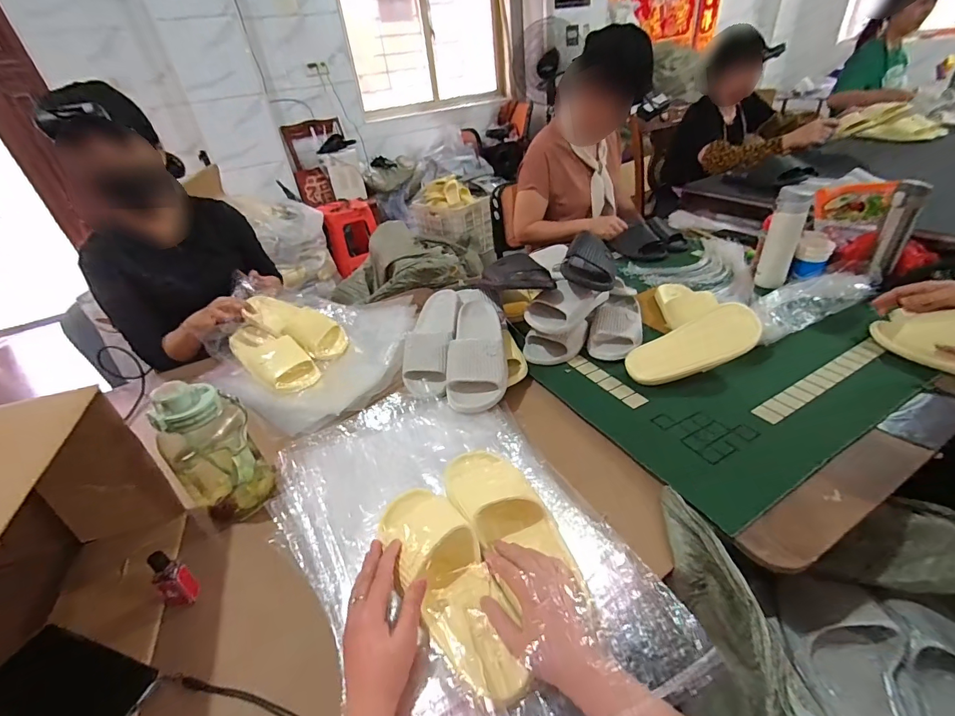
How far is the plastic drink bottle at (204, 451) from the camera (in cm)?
59.2
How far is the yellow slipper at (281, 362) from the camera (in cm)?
90.9
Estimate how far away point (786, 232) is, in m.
0.961
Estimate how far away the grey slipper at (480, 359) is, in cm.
79.3
